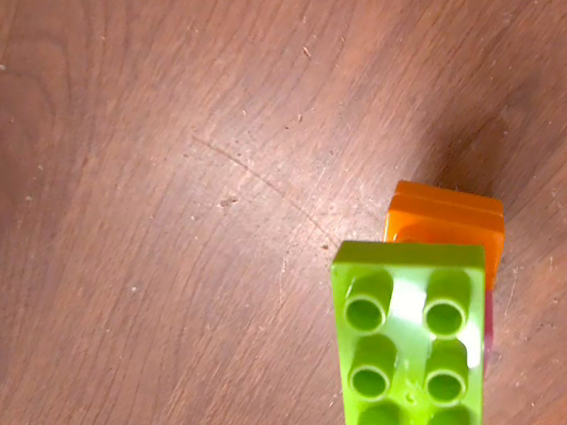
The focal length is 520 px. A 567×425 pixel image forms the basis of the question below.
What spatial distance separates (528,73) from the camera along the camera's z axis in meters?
0.14

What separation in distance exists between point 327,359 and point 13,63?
15.0 centimetres

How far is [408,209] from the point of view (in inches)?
5.43

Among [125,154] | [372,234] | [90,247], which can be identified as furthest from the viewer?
[90,247]

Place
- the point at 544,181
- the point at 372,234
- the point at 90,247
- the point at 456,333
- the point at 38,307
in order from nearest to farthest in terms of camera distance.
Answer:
the point at 456,333 → the point at 544,181 → the point at 372,234 → the point at 90,247 → the point at 38,307

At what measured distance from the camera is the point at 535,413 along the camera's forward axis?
190 mm

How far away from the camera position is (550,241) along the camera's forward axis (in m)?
0.16

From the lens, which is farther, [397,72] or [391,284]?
[397,72]

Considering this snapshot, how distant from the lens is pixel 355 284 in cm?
11.8

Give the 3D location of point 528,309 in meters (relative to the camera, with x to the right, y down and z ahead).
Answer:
(0.088, 0.033, 0.174)

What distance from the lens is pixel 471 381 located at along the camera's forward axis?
0.391 feet

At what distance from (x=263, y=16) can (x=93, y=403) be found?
0.18 metres

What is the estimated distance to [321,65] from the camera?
16.9 cm

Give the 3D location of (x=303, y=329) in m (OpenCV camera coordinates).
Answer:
(0.010, 0.043, 0.213)

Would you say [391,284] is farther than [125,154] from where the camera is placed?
No

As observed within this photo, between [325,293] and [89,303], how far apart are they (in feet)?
0.33

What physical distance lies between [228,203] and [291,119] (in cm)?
4.0

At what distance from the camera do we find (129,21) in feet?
0.62

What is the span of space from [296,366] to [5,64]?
0.479ft

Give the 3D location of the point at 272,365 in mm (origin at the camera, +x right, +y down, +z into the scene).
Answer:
(-2, 58, 225)

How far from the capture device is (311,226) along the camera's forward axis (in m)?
0.19

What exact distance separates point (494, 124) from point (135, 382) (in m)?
0.18

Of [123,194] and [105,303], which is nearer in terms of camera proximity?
[123,194]
